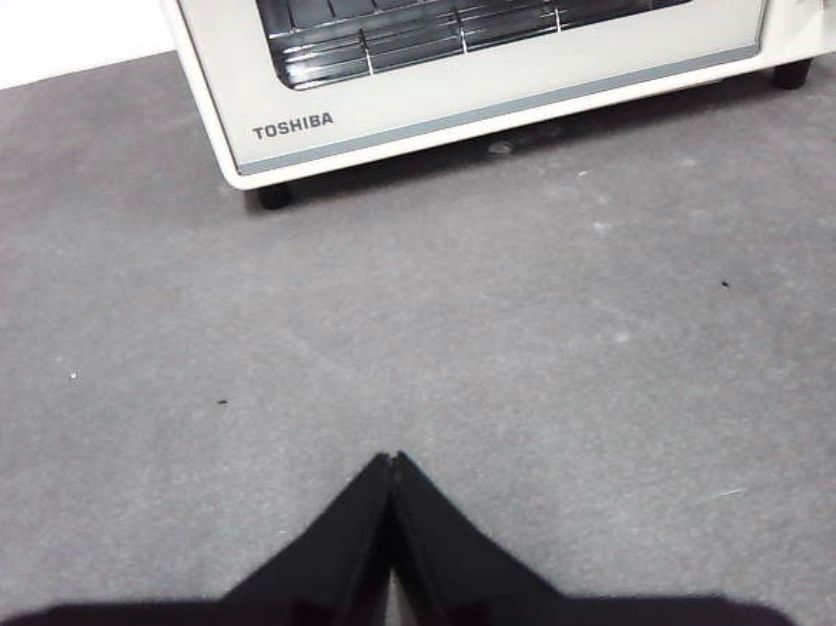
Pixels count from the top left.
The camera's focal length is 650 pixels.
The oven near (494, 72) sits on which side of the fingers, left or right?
right

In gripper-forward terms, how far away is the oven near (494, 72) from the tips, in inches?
10.6 inches

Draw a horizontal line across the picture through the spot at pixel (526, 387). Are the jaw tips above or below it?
below

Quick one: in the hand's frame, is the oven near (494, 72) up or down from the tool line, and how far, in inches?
3.4 inches up

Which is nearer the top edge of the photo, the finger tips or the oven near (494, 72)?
the oven near (494, 72)

